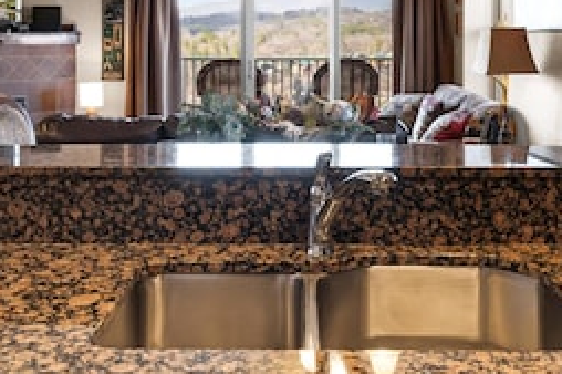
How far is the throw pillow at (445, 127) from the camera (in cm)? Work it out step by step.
Endpoints: (420, 140), (471, 114)
Real span ≈ 32.9 cm
Apparent span = sqrt((471 - 420)^2 + (140 - 114)^2) = 57 px
Focal length ≈ 910 px
Depth = focal length * real span / apparent span = 910 * 32.9 / 57 = 525.2 cm
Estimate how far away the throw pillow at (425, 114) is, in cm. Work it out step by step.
Endpoints: (442, 102), (410, 139)
Real span ≈ 33.0 cm
Apparent span = sqrt((442 - 410)^2 + (139 - 102)^2) = 49 px
Depth = focal length * real span / apparent span = 910 * 33.0 / 49 = 612.9 cm
